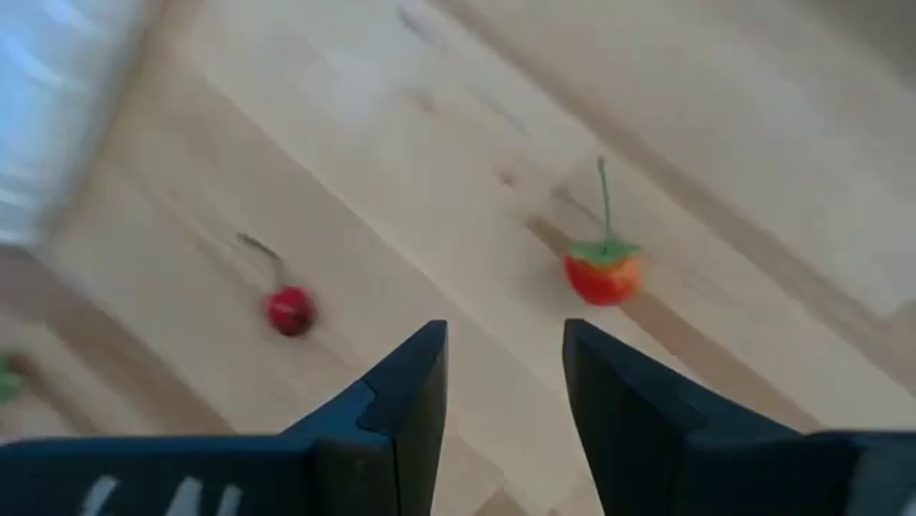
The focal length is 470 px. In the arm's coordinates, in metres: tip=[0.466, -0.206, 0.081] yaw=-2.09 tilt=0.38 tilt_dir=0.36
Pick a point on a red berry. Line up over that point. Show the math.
Red berry: pixel (291, 313)
Where the gripper would land: (545, 288)
Offset right in the picture ≈ -0.104 m
Offset up in the picture ≈ -0.013 m
Picture right, in the arm's axes = (cos(yaw), sin(yaw)) = (cos(-2.09), sin(-2.09)) = (-0.496, -0.868)
Picture up, in the arm's axes = (-sin(yaw), cos(yaw)) = (0.868, -0.496)
Move = offset right × picture right + offset up × picture up = -0.104 × (-0.496, -0.868) + (-0.013) × (0.868, -0.496) = (0.040, 0.097) m
New position = tip + move = (0.466, -0.206) + (0.040, 0.097) = (0.506, -0.109) m
Length of the move = √(0.040² + 0.097²) = 0.105 m
Already lined up (within 0.02 m)? 0.105 ≥ 0.02, so no
